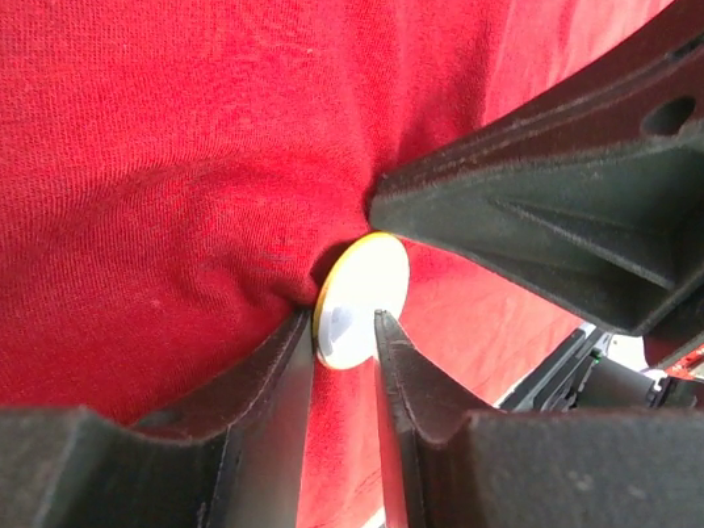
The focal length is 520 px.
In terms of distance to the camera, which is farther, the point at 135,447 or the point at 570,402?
the point at 570,402

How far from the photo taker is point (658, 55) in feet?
0.330

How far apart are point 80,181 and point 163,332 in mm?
39

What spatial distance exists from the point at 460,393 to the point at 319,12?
8.7cm

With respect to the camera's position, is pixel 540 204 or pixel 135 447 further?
pixel 540 204

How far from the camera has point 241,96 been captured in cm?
10.7

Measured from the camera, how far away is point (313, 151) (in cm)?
12.9

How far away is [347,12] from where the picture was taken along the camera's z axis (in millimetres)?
120

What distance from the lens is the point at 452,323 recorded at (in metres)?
0.233

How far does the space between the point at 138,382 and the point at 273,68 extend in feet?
0.247

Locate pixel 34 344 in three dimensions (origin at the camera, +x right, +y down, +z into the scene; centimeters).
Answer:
(-5.8, 1.5, 9.5)

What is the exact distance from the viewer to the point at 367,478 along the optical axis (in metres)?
0.227

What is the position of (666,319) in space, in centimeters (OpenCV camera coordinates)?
(7.8, 1.4, 12.5)

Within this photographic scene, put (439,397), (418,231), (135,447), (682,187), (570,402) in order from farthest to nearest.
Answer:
(570,402)
(418,231)
(682,187)
(439,397)
(135,447)

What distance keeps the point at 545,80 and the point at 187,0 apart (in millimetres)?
164

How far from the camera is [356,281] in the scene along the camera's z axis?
155 millimetres

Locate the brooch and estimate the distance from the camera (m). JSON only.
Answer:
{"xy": [360, 297], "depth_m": 0.160}

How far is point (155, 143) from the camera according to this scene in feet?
0.320
